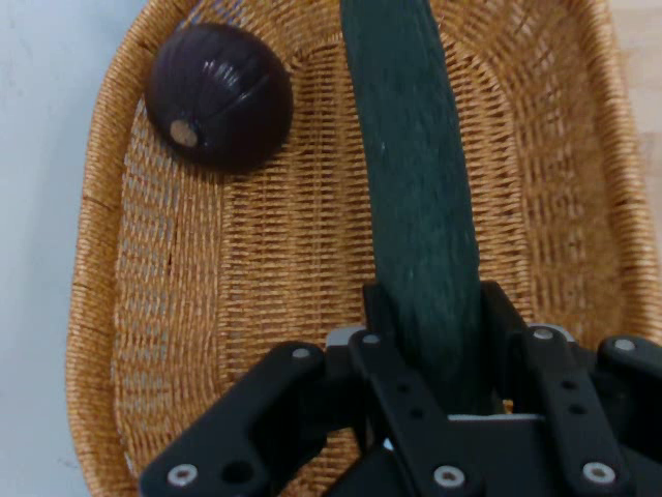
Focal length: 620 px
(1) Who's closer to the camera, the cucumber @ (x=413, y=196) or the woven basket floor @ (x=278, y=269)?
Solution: Should be the cucumber.
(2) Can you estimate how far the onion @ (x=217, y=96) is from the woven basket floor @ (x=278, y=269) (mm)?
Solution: Around 92 mm.
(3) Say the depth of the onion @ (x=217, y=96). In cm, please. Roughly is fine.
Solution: Approximately 28 cm.
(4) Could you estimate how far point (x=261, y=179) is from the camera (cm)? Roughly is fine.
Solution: Roughly 34 cm from the viewpoint.
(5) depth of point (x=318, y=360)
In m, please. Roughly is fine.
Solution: The depth is 0.14 m.
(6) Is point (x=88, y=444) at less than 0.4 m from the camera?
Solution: Yes
